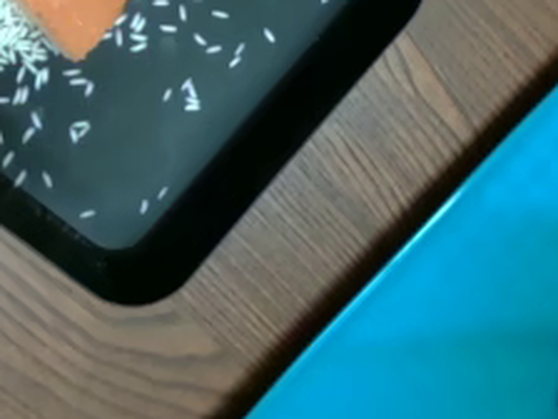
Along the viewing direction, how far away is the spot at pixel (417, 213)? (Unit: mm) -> 391
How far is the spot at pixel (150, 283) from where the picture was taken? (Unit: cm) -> 32.9
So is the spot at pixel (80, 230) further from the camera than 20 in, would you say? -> No
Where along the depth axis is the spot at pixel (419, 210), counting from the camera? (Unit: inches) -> 15.4
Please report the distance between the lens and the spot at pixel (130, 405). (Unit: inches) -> 14.2
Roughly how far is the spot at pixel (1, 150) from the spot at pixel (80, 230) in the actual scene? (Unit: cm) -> 4.5
